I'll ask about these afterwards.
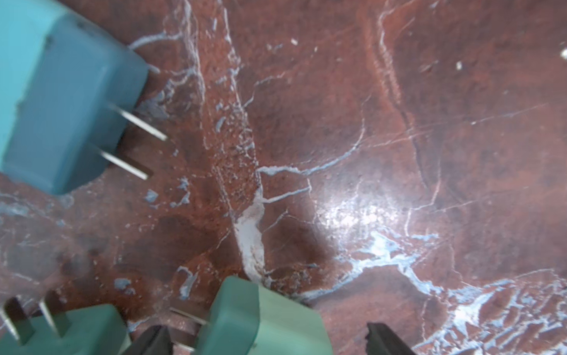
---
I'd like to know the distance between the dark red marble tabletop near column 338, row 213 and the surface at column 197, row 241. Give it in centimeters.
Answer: 5.9
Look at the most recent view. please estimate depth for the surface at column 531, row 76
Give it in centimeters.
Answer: 10.9
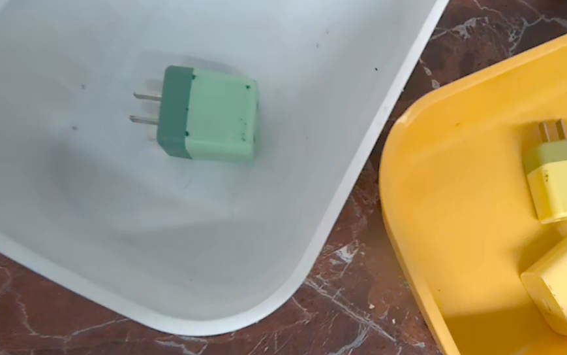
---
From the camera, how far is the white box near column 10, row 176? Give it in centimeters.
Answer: 24.4
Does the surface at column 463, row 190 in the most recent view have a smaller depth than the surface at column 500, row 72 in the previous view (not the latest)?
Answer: No.
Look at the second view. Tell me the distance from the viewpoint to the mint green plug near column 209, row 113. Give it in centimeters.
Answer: 24.9
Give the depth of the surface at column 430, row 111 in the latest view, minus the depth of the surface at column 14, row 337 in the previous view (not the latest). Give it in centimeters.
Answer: 13.0
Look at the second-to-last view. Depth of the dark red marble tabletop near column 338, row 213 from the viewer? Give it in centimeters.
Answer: 10.9
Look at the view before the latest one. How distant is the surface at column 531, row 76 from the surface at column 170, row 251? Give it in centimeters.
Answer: 15.5
